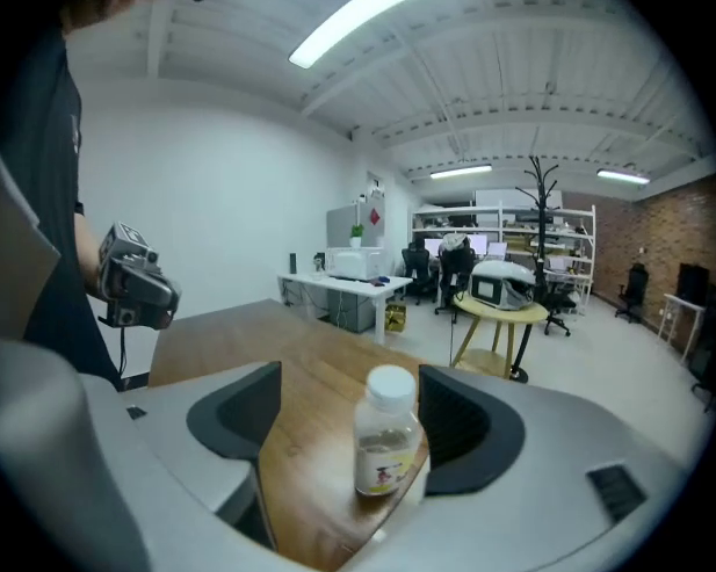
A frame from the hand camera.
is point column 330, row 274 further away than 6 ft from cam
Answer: no
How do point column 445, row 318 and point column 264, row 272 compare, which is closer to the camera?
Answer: From the camera's viewpoint, the closer of point column 445, row 318 and point column 264, row 272 is point column 264, row 272.
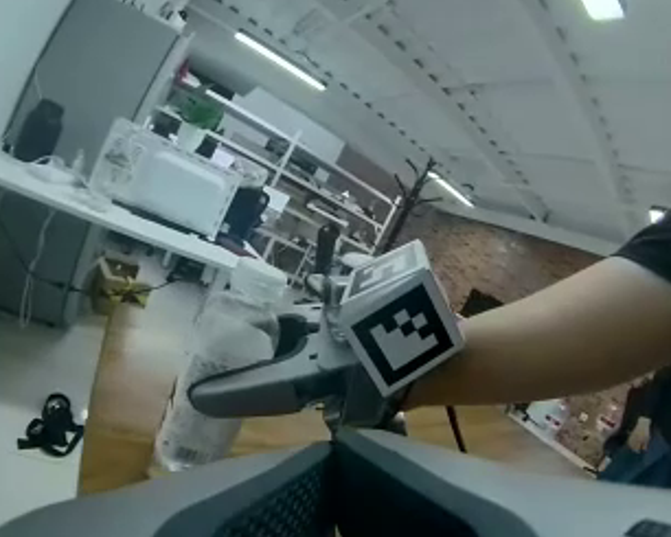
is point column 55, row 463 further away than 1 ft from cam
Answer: yes
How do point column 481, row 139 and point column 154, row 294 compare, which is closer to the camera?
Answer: From the camera's viewpoint, the closer of point column 481, row 139 and point column 154, row 294 is point column 154, row 294.
